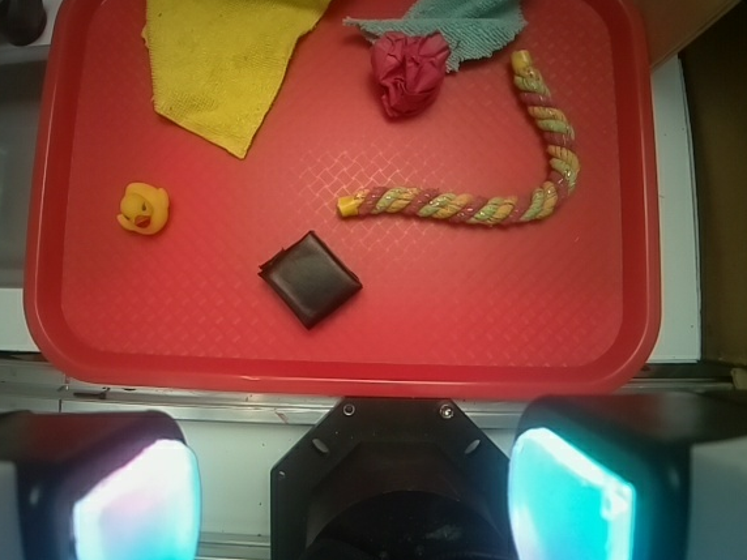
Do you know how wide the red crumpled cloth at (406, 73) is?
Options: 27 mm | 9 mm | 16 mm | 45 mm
45 mm
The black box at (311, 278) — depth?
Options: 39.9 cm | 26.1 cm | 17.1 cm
26.1 cm
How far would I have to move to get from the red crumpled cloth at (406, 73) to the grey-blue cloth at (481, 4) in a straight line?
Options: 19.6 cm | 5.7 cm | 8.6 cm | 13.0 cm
8.6 cm
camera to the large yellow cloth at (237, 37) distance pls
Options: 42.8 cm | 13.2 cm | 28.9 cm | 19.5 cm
28.9 cm
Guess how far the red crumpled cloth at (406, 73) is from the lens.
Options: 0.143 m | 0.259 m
0.259 m
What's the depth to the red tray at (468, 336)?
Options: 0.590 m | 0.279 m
0.279 m
